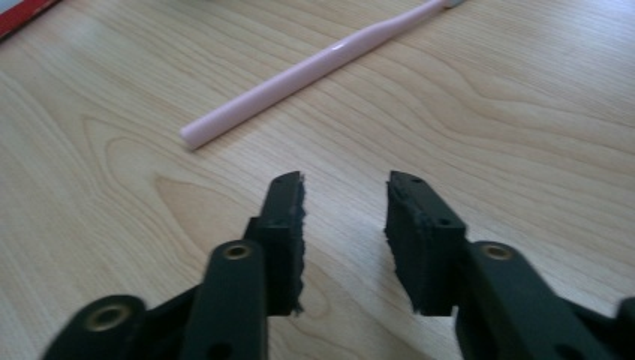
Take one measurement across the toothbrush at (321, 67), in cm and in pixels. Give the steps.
Physical size ≈ 1.2 cm
Edge pixels: (314, 55), (326, 76)
Size in the image = sqrt((326 - 314)^2 + (76 - 55)^2) = 24 px
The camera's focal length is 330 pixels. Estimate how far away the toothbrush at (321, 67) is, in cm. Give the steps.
Depth = focal length * physical size / size in the image = 330 * 1.2 / 24 = 16.5 cm
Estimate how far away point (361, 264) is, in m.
0.124
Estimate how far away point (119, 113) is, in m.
0.182
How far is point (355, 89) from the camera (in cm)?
16.5
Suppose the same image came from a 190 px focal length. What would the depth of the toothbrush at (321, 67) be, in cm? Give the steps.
Depth = focal length * physical size / size in the image = 190 * 1.2 / 24 = 9.5 cm
